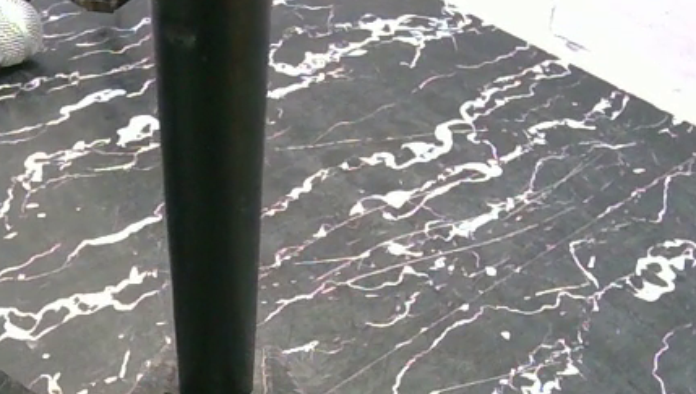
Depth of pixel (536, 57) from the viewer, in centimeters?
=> About 64.0 centimeters from the camera.
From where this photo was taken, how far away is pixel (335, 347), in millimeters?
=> It's roughly 363 millimeters from the lens.
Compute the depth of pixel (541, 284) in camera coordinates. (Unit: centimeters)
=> About 42.1 centimeters.
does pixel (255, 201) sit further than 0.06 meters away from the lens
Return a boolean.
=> true
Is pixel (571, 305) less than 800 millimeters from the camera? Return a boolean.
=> true
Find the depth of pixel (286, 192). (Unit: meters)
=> Pixel (286, 192) sits about 0.459 meters away.
